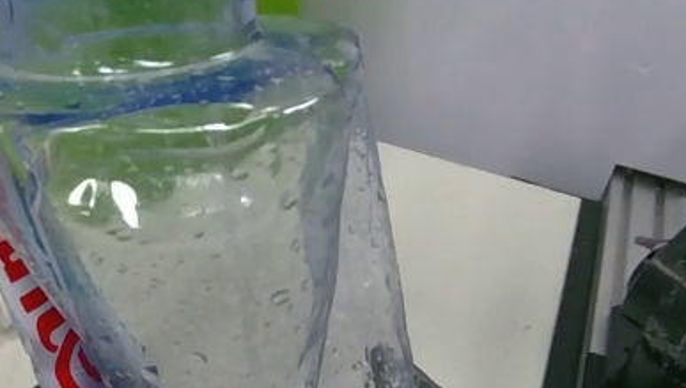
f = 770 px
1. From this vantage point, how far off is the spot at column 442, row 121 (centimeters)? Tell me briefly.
It's 80.6 centimetres away.
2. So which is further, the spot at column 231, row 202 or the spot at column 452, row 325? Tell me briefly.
Farther: the spot at column 452, row 325
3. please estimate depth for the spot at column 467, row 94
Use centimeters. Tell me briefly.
The spot at column 467, row 94 sits about 78.2 centimetres away.
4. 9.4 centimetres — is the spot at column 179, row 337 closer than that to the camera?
Yes
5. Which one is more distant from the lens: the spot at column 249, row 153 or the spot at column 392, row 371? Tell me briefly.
The more distant is the spot at column 392, row 371.
